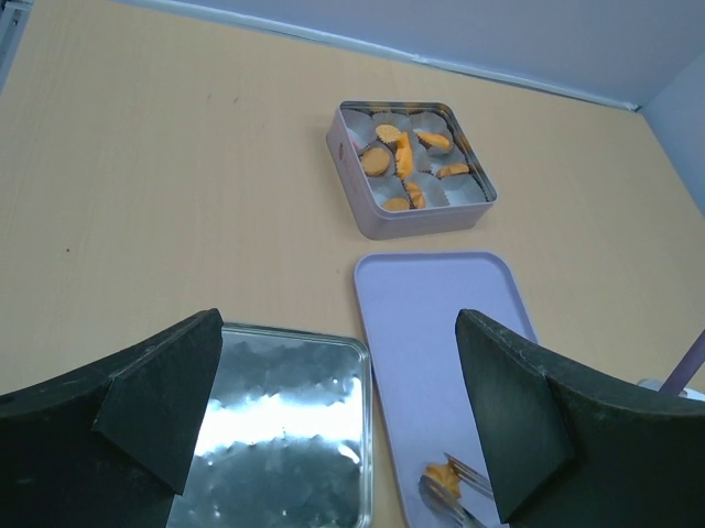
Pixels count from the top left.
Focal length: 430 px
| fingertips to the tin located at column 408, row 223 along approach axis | 29.0 cm. |
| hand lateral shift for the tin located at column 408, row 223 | Right: 7.0 cm. |
